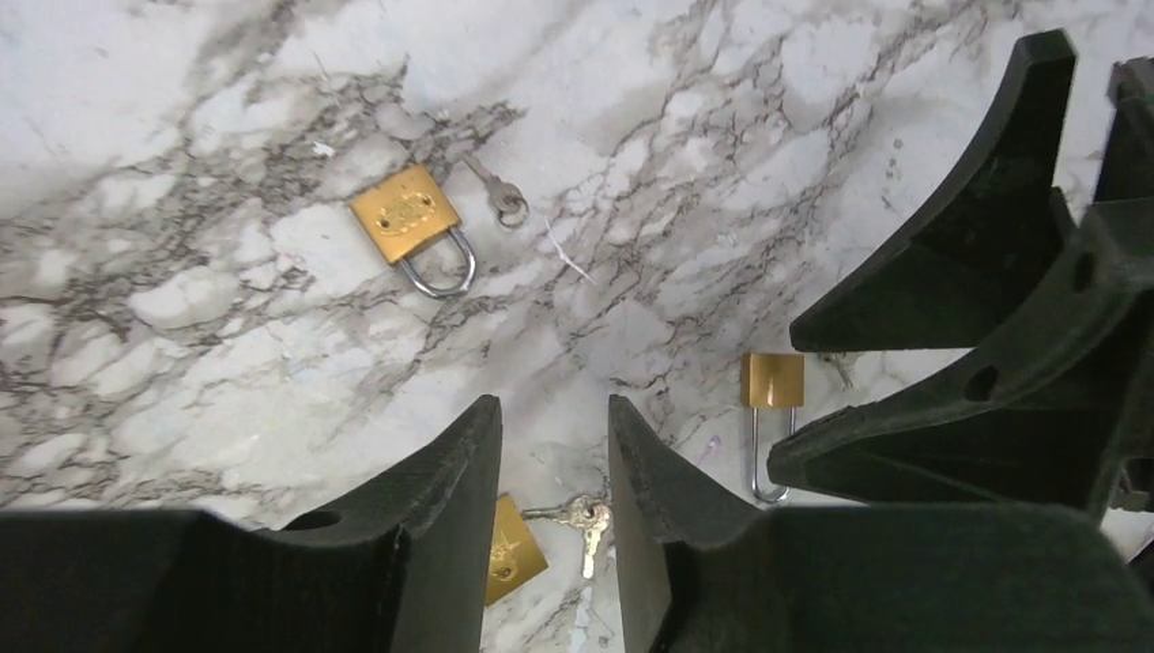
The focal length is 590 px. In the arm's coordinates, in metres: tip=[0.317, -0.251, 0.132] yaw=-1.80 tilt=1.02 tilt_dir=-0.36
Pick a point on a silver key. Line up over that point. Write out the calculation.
Silver key: pixel (506, 200)
Spot straight below the gripper: (506, 411)
Error right in the image ~ -0.001 m
Error up in the image ~ 0.096 m
Image right, in the arm's axes = (cos(yaw), sin(yaw)) = (cos(-1.80), sin(-1.80)) = (-0.227, -0.974)
Image up, in the arm's axes = (-sin(yaw), cos(yaw)) = (0.974, -0.227)
Move = error right * image right + error up * image up = -0.001 * (-0.227, -0.974) + 0.096 * (0.974, -0.227) = (0.094, -0.021) m
Goal = tip + move = (0.317, -0.251) + (0.094, -0.021) = (0.411, -0.272) m
Distance to move = sqrt(0.094**2 + (-0.021)**2) = 0.096 m
Already lined up (within 0.02 m)? 0.096 >= 0.02, so no
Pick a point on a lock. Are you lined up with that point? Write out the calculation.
Lock: pixel (519, 563)
Spot straight below the gripper: (506, 411)
Error right in the image ~ 0.006 m
Error up in the image ~ -0.064 m
Image right, in the arm's axes = (cos(yaw), sin(yaw)) = (cos(-1.80), sin(-1.80)) = (-0.227, -0.974)
Image up, in the arm's axes = (-sin(yaw), cos(yaw)) = (0.974, -0.227)
Move = error right * image right + error up * image up = 0.006 * (-0.227, -0.974) + (-0.064) * (0.974, -0.227) = (-0.064, 0.009) m
Goal = tip + move = (0.317, -0.251) + (-0.064, 0.009) = (0.253, -0.242) m
Distance to move = sqrt((-0.064)**2 + 0.009**2) = 0.065 m
Lined up (within 0.02 m)? 0.065 >= 0.02, so no
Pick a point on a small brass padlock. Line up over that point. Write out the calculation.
Small brass padlock: pixel (402, 210)
Spot straight below the gripper: (506, 411)
Error right in the image ~ -0.046 m
Error up in the image ~ 0.085 m
Image right, in the arm's axes = (cos(yaw), sin(yaw)) = (cos(-1.80), sin(-1.80)) = (-0.227, -0.974)
Image up, in the arm's axes = (-sin(yaw), cos(yaw)) = (0.974, -0.227)
Move = error right * image right + error up * image up = -0.046 * (-0.227, -0.974) + 0.085 * (0.974, -0.227) = (0.093, 0.026) m
Goal = tip + move = (0.317, -0.251) + (0.093, 0.026) = (0.410, -0.225) m
Distance to move = sqrt(0.093**2 + 0.026**2) = 0.097 m
Already lined up (within 0.02 m)? 0.097 >= 0.02, so no
